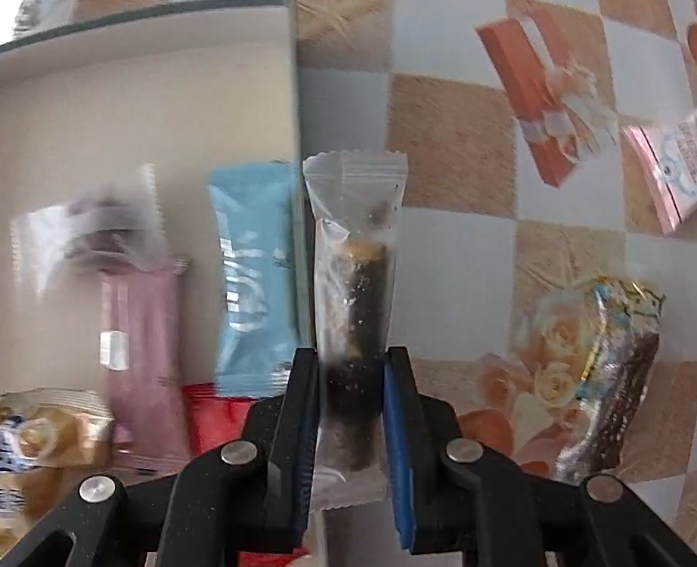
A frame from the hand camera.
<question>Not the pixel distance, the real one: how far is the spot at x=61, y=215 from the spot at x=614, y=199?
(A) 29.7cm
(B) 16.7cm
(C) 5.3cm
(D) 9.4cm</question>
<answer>(A) 29.7cm</answer>
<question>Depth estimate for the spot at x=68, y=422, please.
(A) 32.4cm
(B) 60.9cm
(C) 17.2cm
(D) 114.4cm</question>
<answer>(C) 17.2cm</answer>
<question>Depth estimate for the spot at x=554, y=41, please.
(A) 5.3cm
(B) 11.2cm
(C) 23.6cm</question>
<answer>(C) 23.6cm</answer>
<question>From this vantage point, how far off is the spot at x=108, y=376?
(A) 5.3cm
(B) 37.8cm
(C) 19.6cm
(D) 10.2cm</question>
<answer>(C) 19.6cm</answer>
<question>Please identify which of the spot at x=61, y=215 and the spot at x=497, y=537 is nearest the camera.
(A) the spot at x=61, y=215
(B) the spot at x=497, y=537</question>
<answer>(B) the spot at x=497, y=537</answer>
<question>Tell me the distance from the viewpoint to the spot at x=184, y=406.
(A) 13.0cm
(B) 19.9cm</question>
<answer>(B) 19.9cm</answer>
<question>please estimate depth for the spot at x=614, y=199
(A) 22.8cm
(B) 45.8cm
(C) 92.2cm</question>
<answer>(A) 22.8cm</answer>
